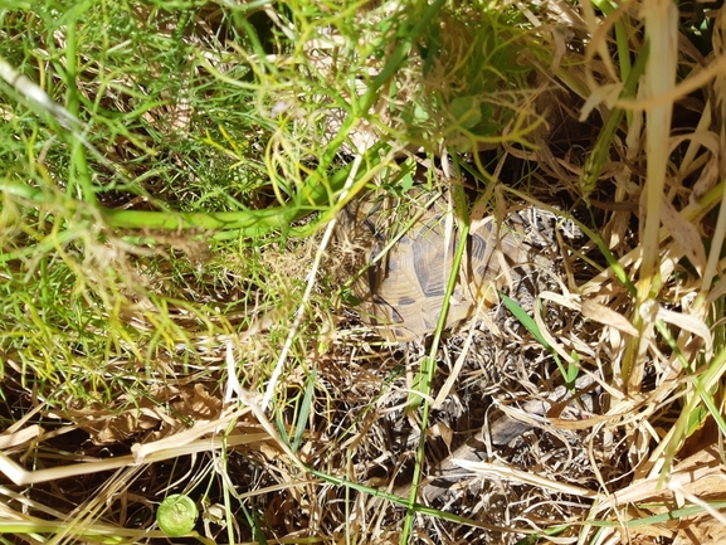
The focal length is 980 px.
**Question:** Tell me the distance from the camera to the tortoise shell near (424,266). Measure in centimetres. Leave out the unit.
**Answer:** 82.0

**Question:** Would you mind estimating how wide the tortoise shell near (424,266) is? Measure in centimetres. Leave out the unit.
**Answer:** 12.8

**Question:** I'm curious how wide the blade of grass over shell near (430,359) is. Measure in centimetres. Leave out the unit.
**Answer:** 0.6

